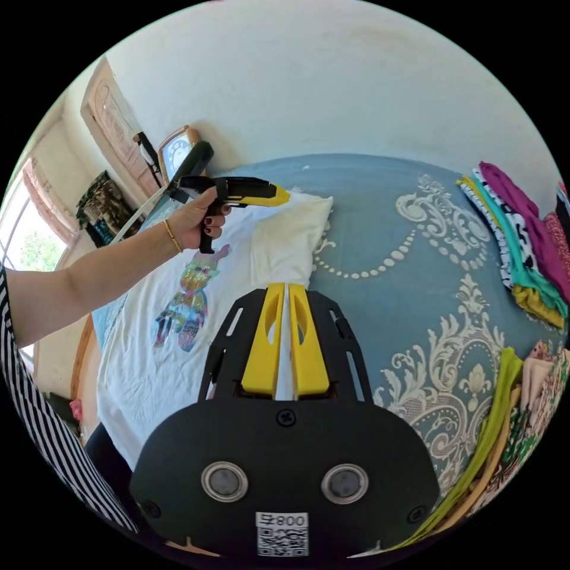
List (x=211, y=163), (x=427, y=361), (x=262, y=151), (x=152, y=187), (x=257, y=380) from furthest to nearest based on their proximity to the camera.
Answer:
1. (x=152, y=187)
2. (x=211, y=163)
3. (x=262, y=151)
4. (x=427, y=361)
5. (x=257, y=380)

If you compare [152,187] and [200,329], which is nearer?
[200,329]

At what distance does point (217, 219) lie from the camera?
0.798 feet

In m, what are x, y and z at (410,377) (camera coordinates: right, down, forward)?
(0.153, 0.105, 0.153)

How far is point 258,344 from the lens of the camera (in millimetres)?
76

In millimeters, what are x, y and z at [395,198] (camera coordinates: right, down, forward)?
(256, -212, 301)

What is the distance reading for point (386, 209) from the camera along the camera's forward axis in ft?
0.956

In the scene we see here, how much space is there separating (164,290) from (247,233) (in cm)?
26.2

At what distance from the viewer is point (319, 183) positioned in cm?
39.8

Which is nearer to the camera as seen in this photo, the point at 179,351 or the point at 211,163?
the point at 179,351

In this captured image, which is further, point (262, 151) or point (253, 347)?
point (262, 151)

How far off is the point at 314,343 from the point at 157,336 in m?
0.379

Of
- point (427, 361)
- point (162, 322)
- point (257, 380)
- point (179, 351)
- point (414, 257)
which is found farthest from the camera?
point (162, 322)

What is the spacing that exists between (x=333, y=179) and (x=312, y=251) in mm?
278

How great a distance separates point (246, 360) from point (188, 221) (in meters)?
0.245

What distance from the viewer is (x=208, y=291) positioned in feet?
1.035

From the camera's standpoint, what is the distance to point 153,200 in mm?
796

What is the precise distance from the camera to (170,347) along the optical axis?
10.81 inches

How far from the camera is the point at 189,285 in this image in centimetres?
34.5

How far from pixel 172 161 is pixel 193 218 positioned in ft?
3.189

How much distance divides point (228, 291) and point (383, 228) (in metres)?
0.315

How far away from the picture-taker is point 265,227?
353mm

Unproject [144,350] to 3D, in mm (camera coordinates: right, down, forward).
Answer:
(-324, 138, 292)
